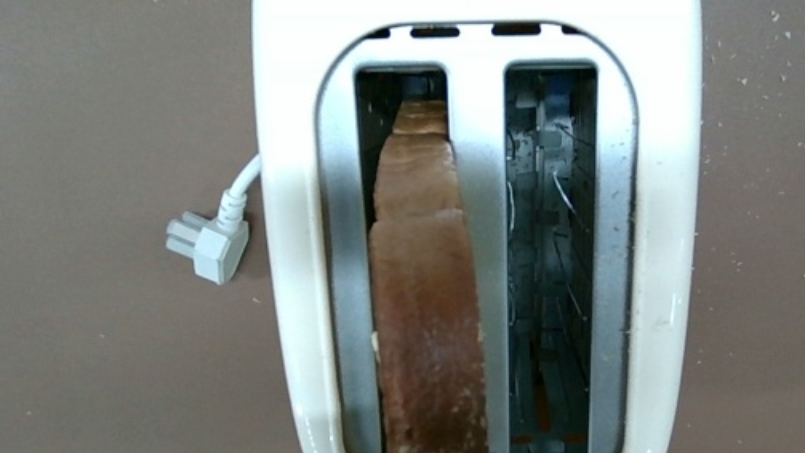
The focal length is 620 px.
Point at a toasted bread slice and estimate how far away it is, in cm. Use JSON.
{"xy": [428, 344], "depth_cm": 11.4}
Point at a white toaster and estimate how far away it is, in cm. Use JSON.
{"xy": [292, 104], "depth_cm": 16.8}
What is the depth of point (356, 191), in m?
0.178
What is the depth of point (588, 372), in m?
0.197
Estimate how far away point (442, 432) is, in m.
0.117
